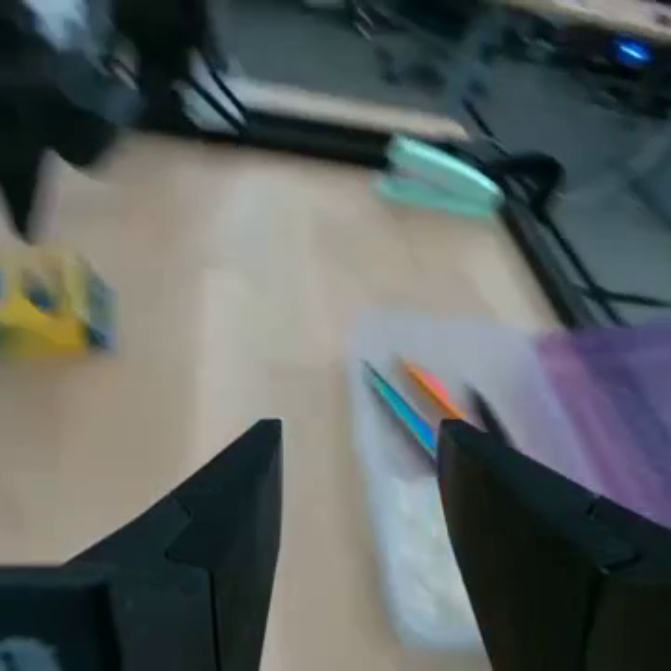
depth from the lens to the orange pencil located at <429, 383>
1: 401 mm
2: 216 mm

1: 401 mm

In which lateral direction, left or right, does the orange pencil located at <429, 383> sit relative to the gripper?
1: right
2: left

1: right

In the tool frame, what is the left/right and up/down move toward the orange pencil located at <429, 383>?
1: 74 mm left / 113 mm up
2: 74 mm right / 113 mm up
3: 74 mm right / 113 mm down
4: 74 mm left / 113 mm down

3: 74 mm right / 113 mm down

